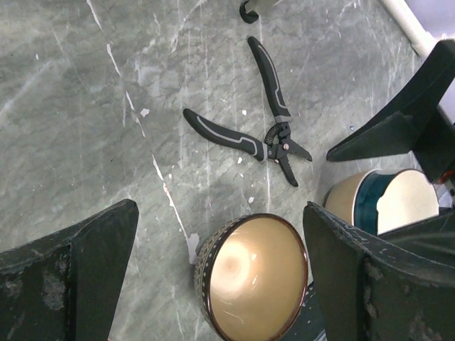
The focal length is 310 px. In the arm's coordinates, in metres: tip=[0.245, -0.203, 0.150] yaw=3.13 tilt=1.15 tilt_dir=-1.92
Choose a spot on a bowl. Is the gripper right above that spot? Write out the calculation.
Bowl: at (250, 270)
Spot straight below the gripper: (127, 209)
Offset right in the image ~ 0.125 m
Offset up in the image ~ -0.060 m
Image right, in the arm's axes = (cos(yaw), sin(yaw)) = (cos(3.13), sin(3.13)) = (-1.000, 0.012)
Image up, in the arm's axes = (-sin(yaw), cos(yaw)) = (-0.012, -1.000)
Move = offset right * image right + offset up * image up = 0.125 * (-1.000, 0.012) + (-0.060) * (-0.012, -1.000) = (-0.124, 0.061) m
Target = tip + move = (0.245, -0.203) + (-0.124, 0.061) = (0.121, -0.142) m
Length of the move = sqrt((-0.124)**2 + 0.061**2) = 0.138 m
Lined up (within 0.02 m)? 0.138 >= 0.02, so no
